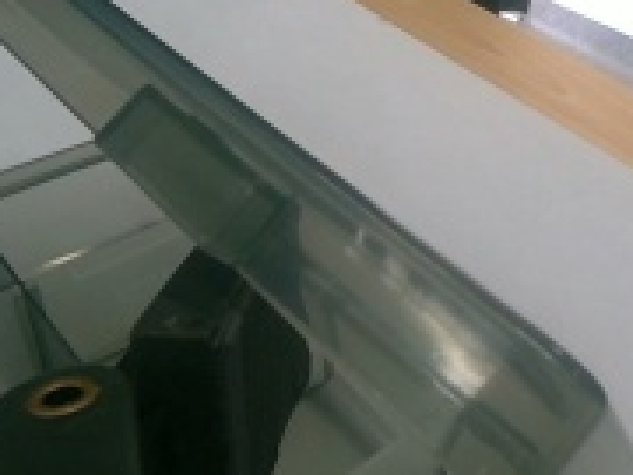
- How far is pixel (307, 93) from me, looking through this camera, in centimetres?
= 36
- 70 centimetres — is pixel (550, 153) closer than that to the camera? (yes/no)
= yes
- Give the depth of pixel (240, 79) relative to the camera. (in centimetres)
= 37
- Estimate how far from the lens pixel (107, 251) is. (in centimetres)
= 22
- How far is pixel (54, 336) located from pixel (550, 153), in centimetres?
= 22
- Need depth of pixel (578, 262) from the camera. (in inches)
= 11
